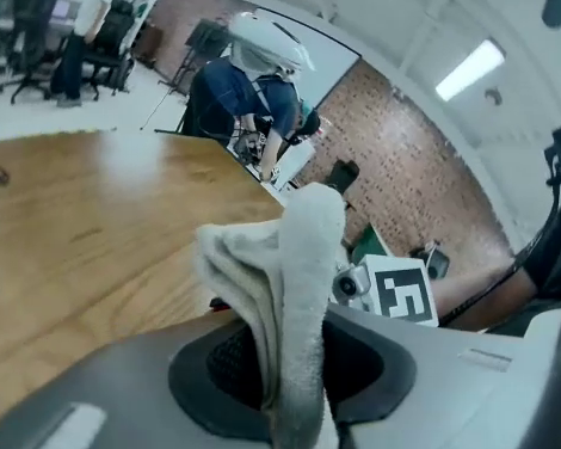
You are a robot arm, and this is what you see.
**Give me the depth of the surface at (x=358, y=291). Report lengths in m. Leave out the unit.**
0.160

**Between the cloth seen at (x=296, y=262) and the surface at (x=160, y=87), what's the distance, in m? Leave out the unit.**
4.417

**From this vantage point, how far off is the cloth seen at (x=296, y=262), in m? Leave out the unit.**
0.080

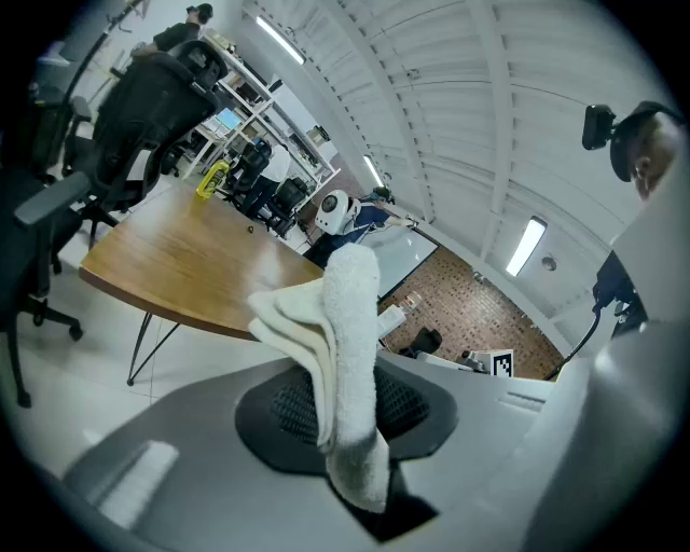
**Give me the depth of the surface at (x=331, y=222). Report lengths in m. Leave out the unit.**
1.439

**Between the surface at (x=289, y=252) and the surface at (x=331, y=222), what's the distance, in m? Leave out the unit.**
0.760

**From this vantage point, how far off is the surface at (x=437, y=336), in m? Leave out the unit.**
2.380

